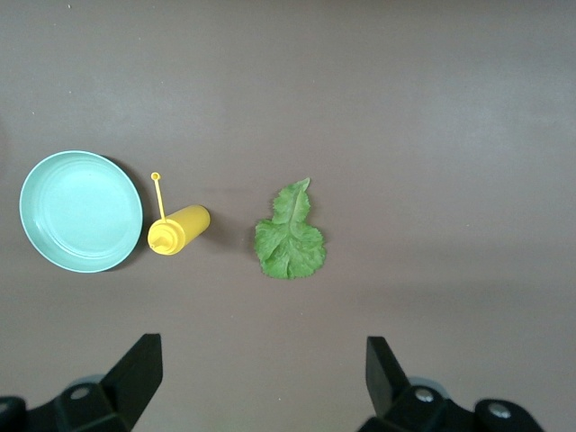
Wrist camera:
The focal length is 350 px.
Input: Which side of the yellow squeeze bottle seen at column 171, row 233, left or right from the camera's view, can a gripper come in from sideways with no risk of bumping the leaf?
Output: Left.
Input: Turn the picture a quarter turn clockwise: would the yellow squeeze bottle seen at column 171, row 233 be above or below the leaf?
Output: Above.
